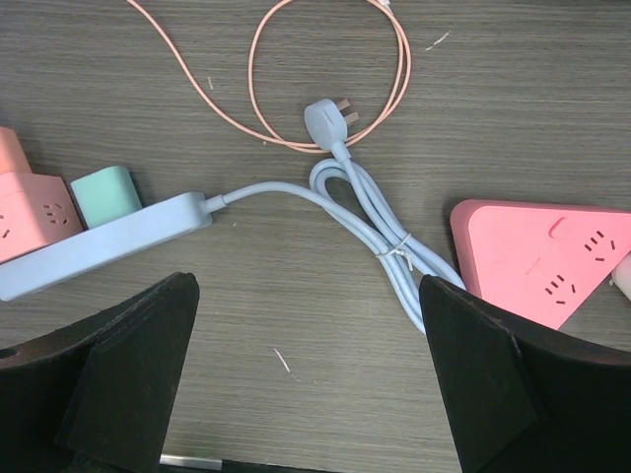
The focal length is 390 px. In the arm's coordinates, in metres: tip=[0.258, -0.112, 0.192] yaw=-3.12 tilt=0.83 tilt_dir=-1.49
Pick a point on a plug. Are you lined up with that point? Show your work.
Plug: at (327, 125)
Spot straight below the gripper: (323, 250)
Error right in the picture ≈ 0.004 m
Error up in the picture ≈ 0.095 m
Picture right, in the arm's axes = (cos(yaw), sin(yaw)) = (cos(-3.12), sin(-3.12)) = (-1.000, -0.022)
Picture up, in the arm's axes = (-sin(yaw), cos(yaw)) = (0.022, -1.000)
Move = error right × picture right + error up × picture up = 0.004 × (-1.000, -0.022) + 0.095 × (0.022, -1.000) = (-0.002, -0.095) m
New position = tip + move = (0.258, -0.112) + (-0.002, -0.095) = (0.256, -0.207) m
Distance to move = √((-0.002)² + (-0.095)²) = 0.095 m
Lined up (within 0.02 m)? 0.095 ≥ 0.02, so no
